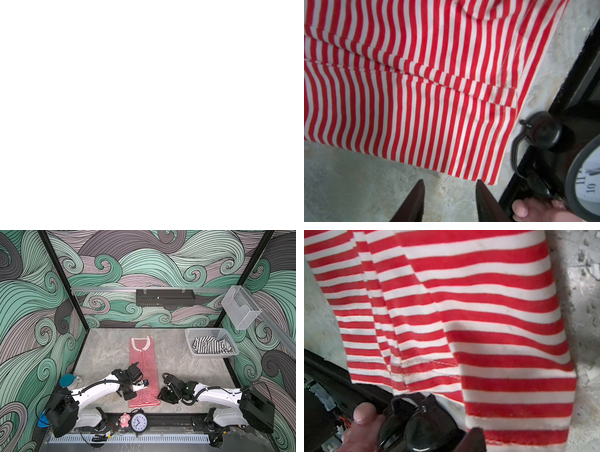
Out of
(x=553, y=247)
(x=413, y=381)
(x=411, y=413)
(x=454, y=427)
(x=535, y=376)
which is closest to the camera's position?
(x=553, y=247)

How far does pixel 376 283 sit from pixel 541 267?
0.350 ft

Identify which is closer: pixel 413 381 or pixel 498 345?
pixel 498 345

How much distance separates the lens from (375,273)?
165mm

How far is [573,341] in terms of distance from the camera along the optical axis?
9.9 cm

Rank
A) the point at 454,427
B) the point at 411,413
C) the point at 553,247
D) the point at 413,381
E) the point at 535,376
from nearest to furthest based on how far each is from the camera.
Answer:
1. the point at 553,247
2. the point at 535,376
3. the point at 413,381
4. the point at 454,427
5. the point at 411,413

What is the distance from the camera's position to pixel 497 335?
113mm

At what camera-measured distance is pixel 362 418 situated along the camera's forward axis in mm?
291

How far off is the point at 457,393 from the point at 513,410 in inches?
1.97

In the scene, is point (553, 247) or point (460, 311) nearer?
point (553, 247)

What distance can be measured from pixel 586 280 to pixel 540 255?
0.057 feet

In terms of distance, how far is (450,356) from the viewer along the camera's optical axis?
15.3 cm

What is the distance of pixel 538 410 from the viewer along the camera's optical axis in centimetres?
11.6

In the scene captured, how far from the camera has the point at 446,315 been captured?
12.8 cm

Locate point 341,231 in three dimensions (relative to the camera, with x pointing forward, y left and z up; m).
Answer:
(0.177, 0.060, 0.059)

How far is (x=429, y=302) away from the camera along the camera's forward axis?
141 mm

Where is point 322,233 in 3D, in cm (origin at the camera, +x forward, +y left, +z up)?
(19.1, 7.3, 6.2)

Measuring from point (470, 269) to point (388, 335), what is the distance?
0.093 metres

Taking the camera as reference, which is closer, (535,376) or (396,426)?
(535,376)

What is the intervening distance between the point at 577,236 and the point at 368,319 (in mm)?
160

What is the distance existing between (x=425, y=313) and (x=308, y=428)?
0.285 metres

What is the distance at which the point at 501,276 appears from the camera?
0.097m

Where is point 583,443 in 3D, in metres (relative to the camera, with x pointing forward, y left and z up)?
(0.125, -0.060, -0.045)
